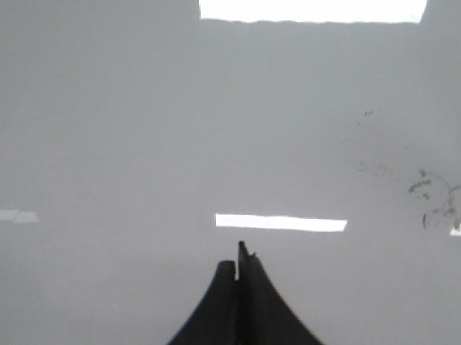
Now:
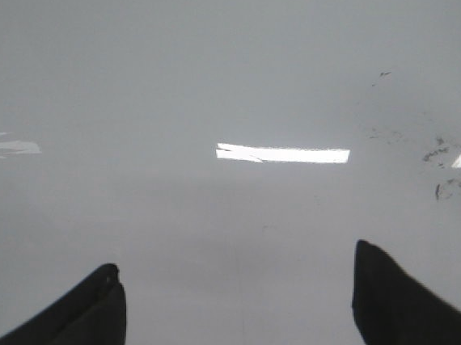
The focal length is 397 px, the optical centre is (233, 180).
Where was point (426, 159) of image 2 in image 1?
[411, 190]
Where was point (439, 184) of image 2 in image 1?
[425, 214]
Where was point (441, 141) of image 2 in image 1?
[423, 174]
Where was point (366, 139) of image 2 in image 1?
[355, 172]
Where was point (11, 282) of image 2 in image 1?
[12, 311]
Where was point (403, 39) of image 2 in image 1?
[383, 85]
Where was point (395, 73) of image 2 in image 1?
[378, 114]
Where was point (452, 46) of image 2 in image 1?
[427, 91]
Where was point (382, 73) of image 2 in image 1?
[366, 114]
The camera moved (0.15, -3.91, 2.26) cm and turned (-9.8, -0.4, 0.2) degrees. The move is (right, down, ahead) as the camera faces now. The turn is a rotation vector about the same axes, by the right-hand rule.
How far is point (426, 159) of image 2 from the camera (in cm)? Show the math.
Match in image 1: (411, 190)
Lens distortion: small
With the camera's turn undone = (411, 190) rotated by (9.8, 0.4, -0.2) degrees = (416, 121)
Parallax in y = 121 - 159 = -38 px
Pixels from centre = 121 - 180 = -59 px
Depth = (focal length * move down - pixels from centre * move ahead) / parallax = (397 * (-3.91) - (-59) * 2.26) / (-38) = (-1552.27 - (-133.34)) / (-38) = -1418.93 / (-38) = 37.3 cm
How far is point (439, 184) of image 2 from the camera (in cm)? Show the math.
Match in image 1: (425, 214)
Lens distortion: small
With the camera's turn undone = (425, 214) rotated by (9.8, 0.4, -0.2) degrees = (428, 145)
Parallax in y = 145 - 184 = -39 px
Pixels from centre = 145 - 180 = -35 px
Depth = (focal length * move down - pixels from centre * move ahead) / parallax = (397 * (-3.91) - (-35) * 2.26) / (-39) = (-1552.27 - (-79.1)) / (-39) = -1473.17 / (-39) = 37.8 cm
